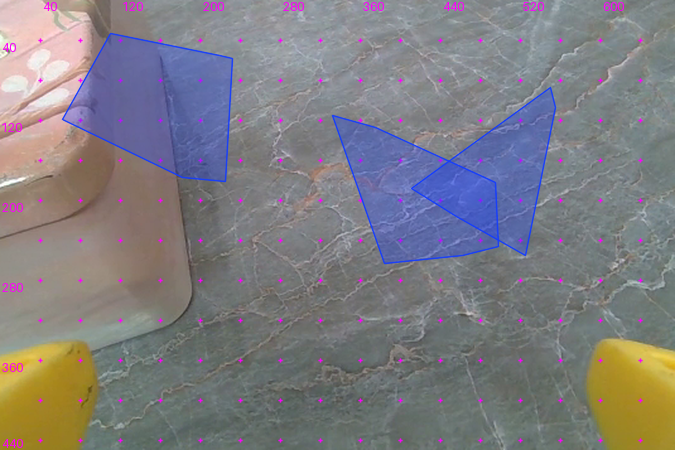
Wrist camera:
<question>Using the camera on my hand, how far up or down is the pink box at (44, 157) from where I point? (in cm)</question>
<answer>up: 2.9</answer>
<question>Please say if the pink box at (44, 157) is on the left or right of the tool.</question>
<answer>left</answer>
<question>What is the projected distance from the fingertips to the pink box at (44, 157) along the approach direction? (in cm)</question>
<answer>3.0</answer>
